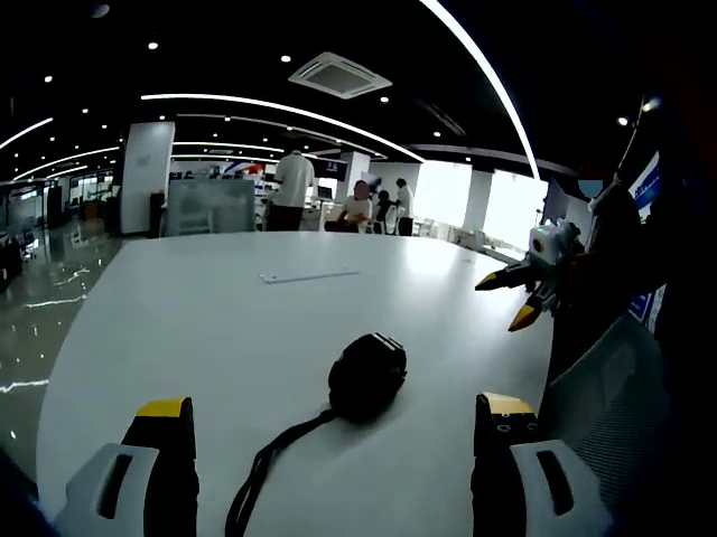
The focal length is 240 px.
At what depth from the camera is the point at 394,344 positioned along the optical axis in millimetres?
234

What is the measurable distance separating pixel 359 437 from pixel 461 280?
0.78 meters

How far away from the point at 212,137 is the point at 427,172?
5.98 m

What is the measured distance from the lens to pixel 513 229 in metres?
4.22

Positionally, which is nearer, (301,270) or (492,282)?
(492,282)

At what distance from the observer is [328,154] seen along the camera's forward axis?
19.055 ft

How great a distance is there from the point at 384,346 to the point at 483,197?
239.05 inches

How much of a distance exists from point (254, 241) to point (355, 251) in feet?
1.32

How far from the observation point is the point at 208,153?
16.717ft

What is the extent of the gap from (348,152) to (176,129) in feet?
14.93

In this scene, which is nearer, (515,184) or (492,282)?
(492,282)

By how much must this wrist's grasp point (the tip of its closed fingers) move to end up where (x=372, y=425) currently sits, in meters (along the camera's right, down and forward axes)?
(0.025, 0.090, 0.104)

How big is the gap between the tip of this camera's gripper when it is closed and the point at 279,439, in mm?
124

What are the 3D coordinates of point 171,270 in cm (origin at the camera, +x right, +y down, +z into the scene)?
(-43.9, -3.8, 48.8)

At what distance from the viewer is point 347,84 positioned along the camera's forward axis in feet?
7.21

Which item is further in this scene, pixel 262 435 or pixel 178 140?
pixel 178 140

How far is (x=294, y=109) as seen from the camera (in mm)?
3484

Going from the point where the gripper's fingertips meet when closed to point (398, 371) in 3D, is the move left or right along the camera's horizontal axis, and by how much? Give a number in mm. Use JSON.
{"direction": "right", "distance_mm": 53}

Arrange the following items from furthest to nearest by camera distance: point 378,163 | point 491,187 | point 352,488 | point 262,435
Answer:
point 378,163 > point 491,187 > point 262,435 > point 352,488

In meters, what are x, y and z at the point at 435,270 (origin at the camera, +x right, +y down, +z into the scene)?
(0.355, -0.060, 0.894)

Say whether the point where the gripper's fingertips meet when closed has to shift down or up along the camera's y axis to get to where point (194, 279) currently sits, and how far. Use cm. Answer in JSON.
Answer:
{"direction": "up", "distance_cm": 7.3}

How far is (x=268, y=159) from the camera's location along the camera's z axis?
5.69 meters

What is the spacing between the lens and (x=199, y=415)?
183 millimetres

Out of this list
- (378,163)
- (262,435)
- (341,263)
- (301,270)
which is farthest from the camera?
(378,163)

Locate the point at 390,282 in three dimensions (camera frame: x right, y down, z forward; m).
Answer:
(0.126, -0.008, 0.658)

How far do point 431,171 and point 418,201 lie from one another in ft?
3.19

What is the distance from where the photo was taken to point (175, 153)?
4.52 metres
